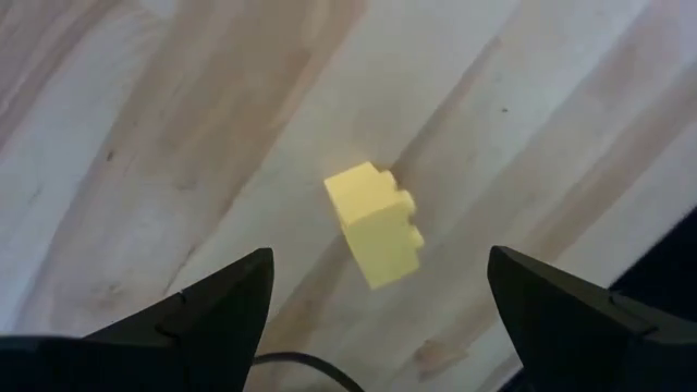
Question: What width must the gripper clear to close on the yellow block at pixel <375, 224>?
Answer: Looks like 2.5 centimeters.

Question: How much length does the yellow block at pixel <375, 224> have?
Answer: My estimate is 4.3 centimeters.

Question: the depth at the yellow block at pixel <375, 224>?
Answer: Somewhere near 11.3 centimeters.

